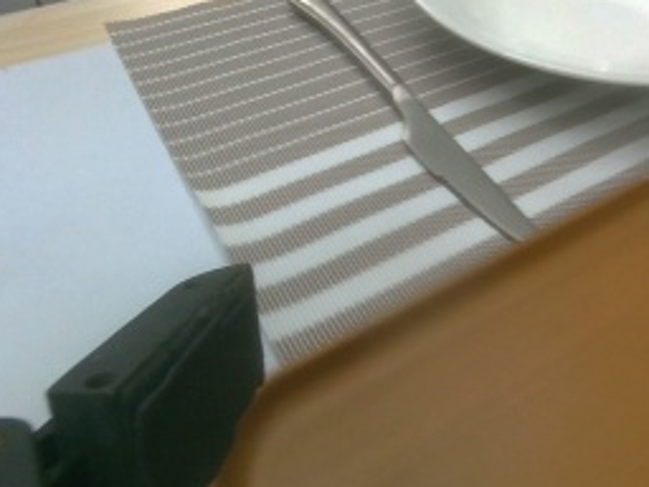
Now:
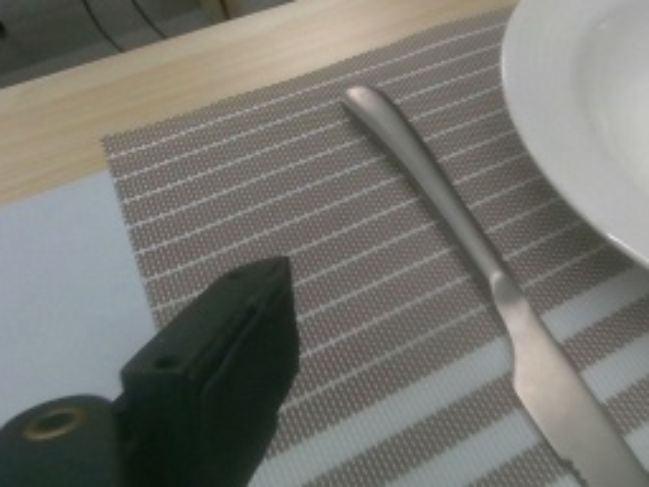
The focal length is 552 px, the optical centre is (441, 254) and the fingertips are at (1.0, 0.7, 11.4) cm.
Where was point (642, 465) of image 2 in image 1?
[494, 180]
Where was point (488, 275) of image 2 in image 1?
[391, 90]
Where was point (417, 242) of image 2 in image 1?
[341, 75]
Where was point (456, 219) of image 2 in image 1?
[370, 62]
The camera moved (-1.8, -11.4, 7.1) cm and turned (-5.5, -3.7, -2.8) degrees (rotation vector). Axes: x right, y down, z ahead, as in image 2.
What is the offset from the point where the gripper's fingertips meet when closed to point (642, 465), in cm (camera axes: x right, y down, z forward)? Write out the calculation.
Match in image 1: (494, 180)
Lens distortion: small
Corrected for the turn = (494, 180) rotated by (5.5, 3.7, 2.8) degrees = (537, 128)
Parallax in y = 128 − 465 = -337 px
Pixels from centre = 128 − 254 = -126 px
Depth = (focal length × move down − pixels from centre × move ahead) / parallax = (552 × (-11.4) − (-126) × 7.1) / (-337) = (-6292.8 − (-894.6)) / (-337) = -5398.2 / (-337) = 16.0 cm
Right of the camera = (x − centre x) × depth / focal length = (642 − 441) × 16.0 / 552 = 5.8 cm
Down from the camera = (y − centre y) × depth / focal length = (465 − 254) × 16.0 / 552 = 6.1 cm
Offset = (right, down, depth) − fingertips = (5.8, 6.1, 16.0) − (1.0, 0.7, 11.4) = (4.8, 5.4, 4.6) cm
Between the fingers? no
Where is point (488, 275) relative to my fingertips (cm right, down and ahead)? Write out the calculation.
Match in image 1: (391, 90)
Lens distortion: small
Corrected for the turn = (391, 90) rotated by (5.5, 3.7, 2.8) degrees = (435, 30)
Parallax in y = 30 − 275 = -245 px
Pixels from centre = 30 − 254 = -224 px
Depth = (focal length × move down − pixels from centre × move ahead) / parallax = (552 × (-11.4) − (-224) × 7.1) / (-245) = (-6292.8 − (-1590.4)) / (-245) = -4702.4 / (-245) = 19.2 cm
Right of the camera = (x − centre x) × depth / focal length = (488 − 441) × 19.2 / 552 = 1.6 cm
Down from the camera = (y − centre y) × depth / focal length = (275 − 254) × 19.2 / 552 = 0.7 cm
Offset = (right, down, depth) − fingertips = (1.6, 0.7, 19.2) − (1.0, 0.7, 11.4) = (0.6, 0.0, 7.8) cm
Between the fingers? no
